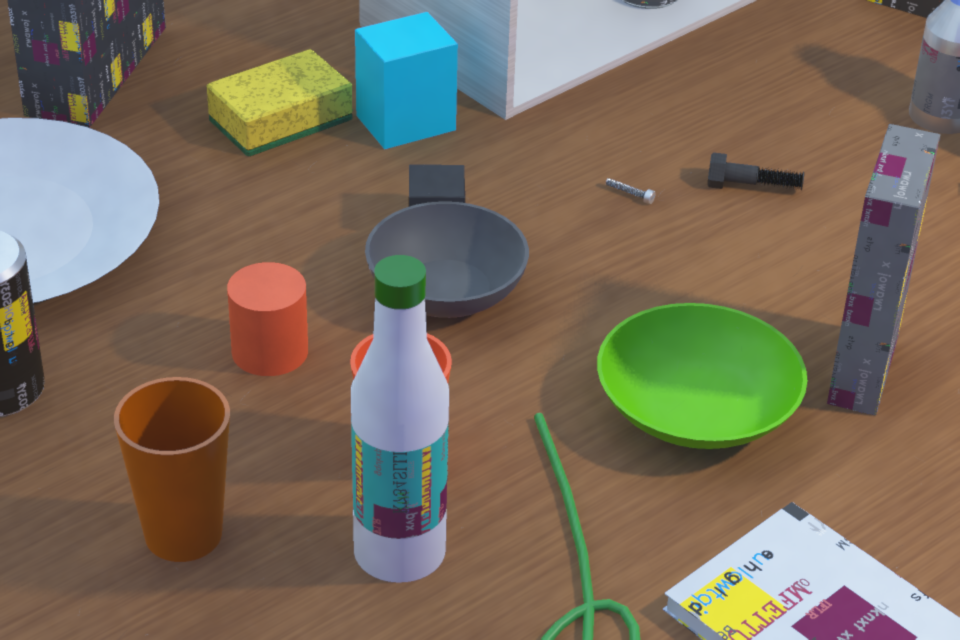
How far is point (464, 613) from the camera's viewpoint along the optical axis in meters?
1.263

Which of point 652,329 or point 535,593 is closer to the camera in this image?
point 535,593

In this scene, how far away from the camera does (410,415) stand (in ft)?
3.916

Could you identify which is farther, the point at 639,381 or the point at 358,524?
the point at 639,381

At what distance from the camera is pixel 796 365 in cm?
140.9

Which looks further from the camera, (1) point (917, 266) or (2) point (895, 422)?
(1) point (917, 266)

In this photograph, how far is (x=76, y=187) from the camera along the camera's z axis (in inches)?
62.81

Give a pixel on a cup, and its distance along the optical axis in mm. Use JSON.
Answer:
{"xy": [179, 478], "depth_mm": 1232}

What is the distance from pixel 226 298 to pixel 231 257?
50mm

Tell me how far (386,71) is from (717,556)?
0.530m

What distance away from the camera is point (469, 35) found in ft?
5.529

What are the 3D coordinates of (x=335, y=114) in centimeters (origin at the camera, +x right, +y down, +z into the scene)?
(-12.1, -17.2, 167.3)

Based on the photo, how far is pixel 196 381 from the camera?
1.268 m

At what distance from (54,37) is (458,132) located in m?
0.340

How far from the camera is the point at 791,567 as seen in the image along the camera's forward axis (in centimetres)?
128.0

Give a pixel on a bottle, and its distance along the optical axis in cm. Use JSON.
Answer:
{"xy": [399, 434], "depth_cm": 120.0}

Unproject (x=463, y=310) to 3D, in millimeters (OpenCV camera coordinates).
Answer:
(-12, -7, 1454)

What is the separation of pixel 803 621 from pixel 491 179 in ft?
1.722

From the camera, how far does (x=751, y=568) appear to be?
1.279 m
